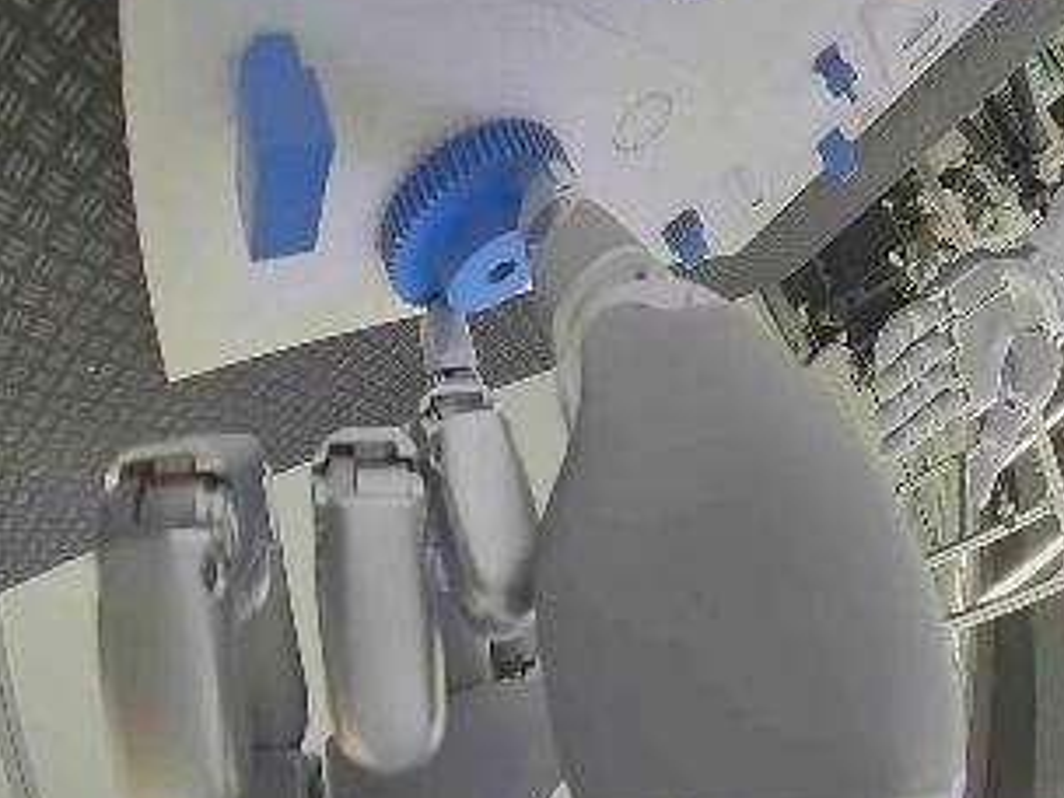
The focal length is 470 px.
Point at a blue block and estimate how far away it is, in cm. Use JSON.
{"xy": [285, 117], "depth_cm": 5.7}
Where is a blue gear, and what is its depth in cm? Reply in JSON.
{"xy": [453, 222], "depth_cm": 11.6}
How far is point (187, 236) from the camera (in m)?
0.081
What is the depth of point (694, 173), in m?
0.208
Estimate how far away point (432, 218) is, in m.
0.111
